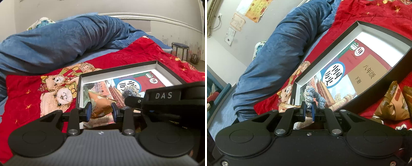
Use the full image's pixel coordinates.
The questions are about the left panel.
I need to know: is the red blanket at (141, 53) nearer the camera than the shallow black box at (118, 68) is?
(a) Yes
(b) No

(b) No

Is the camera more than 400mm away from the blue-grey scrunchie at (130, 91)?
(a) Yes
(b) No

(b) No

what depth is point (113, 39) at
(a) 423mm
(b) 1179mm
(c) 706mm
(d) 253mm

(c) 706mm

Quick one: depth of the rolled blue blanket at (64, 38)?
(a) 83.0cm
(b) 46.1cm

(b) 46.1cm

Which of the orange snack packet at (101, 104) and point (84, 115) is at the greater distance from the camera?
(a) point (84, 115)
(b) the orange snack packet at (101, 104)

(b) the orange snack packet at (101, 104)

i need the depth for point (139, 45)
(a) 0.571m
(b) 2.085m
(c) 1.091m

(a) 0.571m

